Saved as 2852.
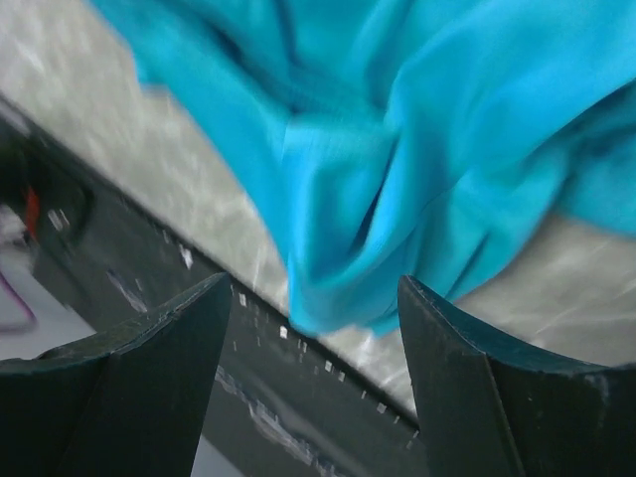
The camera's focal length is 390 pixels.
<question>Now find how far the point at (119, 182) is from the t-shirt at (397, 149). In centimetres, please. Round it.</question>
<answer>26</answer>
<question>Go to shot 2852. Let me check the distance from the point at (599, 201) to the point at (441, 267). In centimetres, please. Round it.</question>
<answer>8</answer>
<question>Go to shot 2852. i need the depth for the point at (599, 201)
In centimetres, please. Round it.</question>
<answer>18</answer>
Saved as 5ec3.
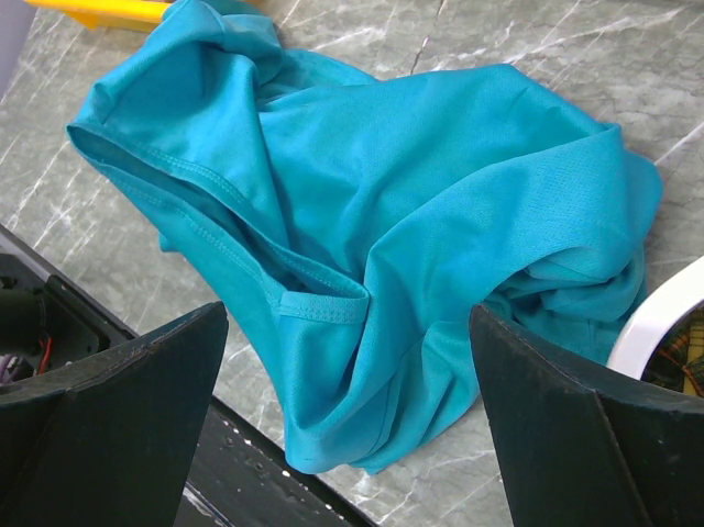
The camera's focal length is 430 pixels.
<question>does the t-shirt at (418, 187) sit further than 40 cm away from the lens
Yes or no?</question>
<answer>no</answer>
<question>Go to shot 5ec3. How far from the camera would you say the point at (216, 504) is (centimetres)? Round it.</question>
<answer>32</answer>
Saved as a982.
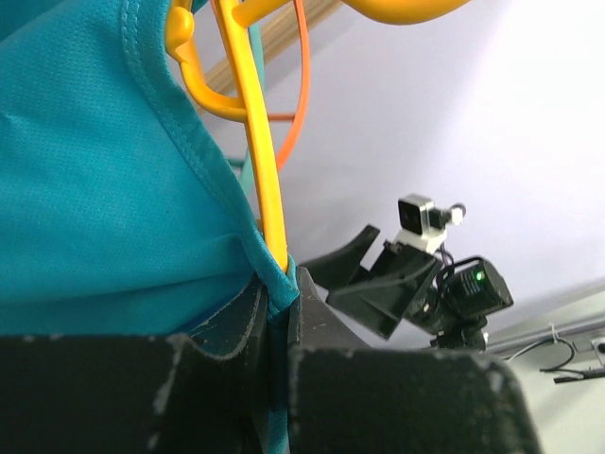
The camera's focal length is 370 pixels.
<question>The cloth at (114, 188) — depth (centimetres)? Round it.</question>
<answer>13</answer>
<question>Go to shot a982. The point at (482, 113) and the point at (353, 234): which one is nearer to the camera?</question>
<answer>point at (482, 113)</answer>
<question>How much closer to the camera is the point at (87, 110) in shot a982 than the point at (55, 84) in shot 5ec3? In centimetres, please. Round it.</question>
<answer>36</answer>
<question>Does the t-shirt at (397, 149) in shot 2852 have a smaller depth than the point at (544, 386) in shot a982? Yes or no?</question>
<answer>yes</answer>
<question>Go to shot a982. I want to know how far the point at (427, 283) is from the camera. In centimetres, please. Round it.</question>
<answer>39</answer>
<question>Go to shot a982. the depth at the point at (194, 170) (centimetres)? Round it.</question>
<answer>13</answer>
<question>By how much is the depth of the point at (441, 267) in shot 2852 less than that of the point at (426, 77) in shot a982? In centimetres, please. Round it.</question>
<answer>51</answer>
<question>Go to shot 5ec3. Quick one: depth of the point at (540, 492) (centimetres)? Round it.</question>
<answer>9</answer>
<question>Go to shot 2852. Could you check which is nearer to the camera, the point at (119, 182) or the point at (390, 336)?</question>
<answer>point at (390, 336)</answer>
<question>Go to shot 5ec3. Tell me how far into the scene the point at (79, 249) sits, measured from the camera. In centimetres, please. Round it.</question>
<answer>43</answer>
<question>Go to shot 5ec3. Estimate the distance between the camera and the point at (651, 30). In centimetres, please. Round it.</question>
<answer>25</answer>
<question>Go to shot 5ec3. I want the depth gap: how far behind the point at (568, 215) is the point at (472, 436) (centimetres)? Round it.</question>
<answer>8</answer>
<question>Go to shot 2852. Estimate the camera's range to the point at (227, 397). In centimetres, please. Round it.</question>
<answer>29</answer>
